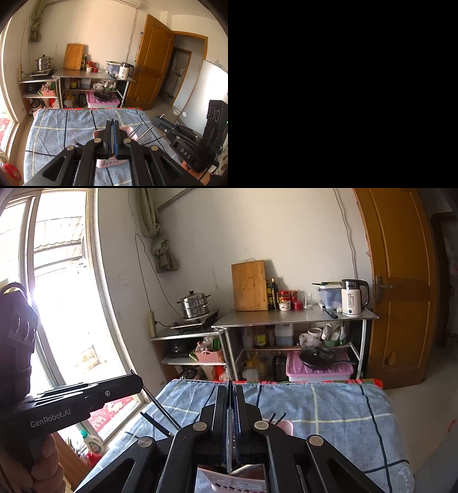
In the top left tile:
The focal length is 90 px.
Q: Compared to the spot at (99, 146), how much farther from the lens is the pink utensil caddy at (111, 163)?
A: ~20.4 cm
Q: Tell me: the spot at (155, 34) or the checked tabletop at (56, 126), which is nearer the camera?
A: The checked tabletop at (56, 126)
Q: Does the gap between the lens and the spot at (77, 73) exceed 70 cm?
A: Yep
Q: Quick one: the spot at (115, 88) or the spot at (64, 137), which is farther out from the camera?
A: The spot at (115, 88)
